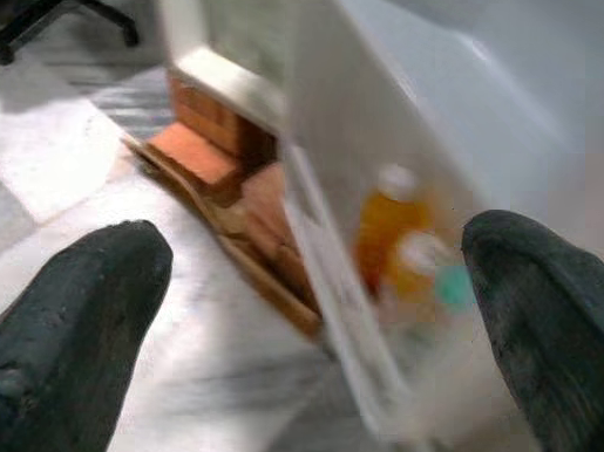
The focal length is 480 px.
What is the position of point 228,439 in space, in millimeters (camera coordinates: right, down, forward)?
(-124, 354, 801)

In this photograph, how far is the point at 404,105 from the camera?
336mm

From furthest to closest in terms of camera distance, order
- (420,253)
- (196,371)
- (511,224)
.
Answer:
1. (196,371)
2. (420,253)
3. (511,224)

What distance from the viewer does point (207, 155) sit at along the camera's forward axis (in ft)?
3.428

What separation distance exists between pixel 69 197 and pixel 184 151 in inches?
10.95

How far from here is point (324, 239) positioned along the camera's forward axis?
0.595m

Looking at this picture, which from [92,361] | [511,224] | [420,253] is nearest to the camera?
[92,361]

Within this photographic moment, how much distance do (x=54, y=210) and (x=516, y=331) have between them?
1.106 metres

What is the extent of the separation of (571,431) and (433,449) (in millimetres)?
452

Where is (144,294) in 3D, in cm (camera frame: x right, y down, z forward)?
(-2.9, 1.3, 8.7)

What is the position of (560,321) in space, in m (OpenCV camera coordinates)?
(0.037, 0.014, 0.071)

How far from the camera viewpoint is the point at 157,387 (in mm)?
835

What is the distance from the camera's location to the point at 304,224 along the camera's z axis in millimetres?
647

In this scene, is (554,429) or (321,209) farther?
(321,209)

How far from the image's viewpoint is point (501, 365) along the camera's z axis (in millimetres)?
90

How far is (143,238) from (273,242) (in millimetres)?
785

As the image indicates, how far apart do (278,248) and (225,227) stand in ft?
0.542

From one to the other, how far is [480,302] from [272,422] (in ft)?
2.617

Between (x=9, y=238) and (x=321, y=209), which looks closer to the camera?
(x=321, y=209)

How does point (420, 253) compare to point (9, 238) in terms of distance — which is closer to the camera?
point (420, 253)

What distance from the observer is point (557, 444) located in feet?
0.239

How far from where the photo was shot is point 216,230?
0.942 metres

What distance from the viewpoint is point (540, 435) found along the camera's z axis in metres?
0.077
